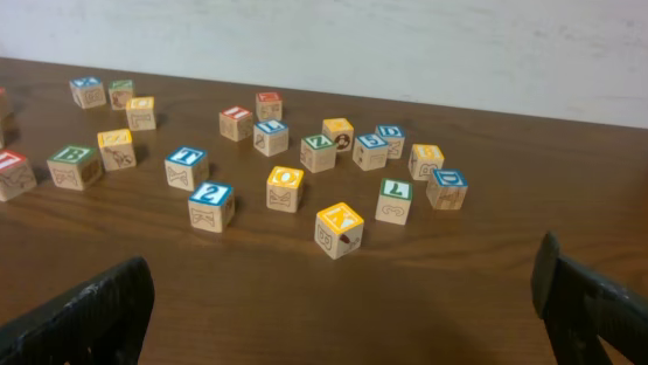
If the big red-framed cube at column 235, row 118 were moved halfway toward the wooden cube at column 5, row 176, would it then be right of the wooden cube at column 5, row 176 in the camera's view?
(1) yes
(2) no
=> (1) yes
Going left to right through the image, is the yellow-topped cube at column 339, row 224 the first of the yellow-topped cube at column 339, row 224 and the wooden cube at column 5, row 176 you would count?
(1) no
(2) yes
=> (1) no
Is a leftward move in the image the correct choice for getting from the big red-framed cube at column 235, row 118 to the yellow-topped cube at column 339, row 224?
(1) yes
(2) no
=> (2) no
